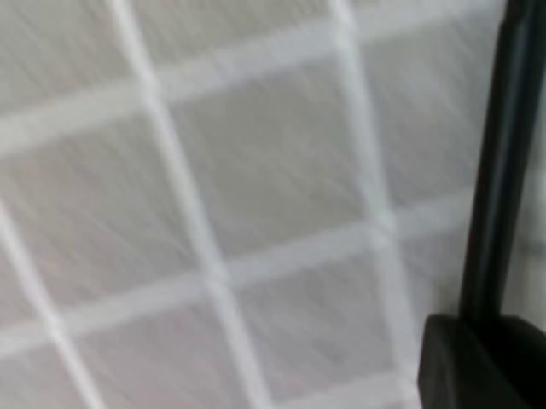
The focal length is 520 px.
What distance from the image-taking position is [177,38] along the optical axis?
0.458 feet

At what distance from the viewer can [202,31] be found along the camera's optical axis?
0.458 feet

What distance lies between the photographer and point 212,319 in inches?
6.57

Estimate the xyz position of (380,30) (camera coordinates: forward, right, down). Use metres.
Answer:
(0.144, 0.032, -0.052)

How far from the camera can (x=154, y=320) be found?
0.539ft

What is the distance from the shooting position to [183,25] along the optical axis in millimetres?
139

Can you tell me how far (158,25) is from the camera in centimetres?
13.8

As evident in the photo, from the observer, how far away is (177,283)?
161mm

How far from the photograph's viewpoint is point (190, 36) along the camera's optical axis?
140 millimetres

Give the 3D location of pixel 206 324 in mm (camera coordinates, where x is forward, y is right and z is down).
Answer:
(167, -18, 34)

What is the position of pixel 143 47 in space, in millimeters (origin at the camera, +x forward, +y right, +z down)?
(140, -32, -46)

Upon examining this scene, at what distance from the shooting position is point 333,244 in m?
0.163
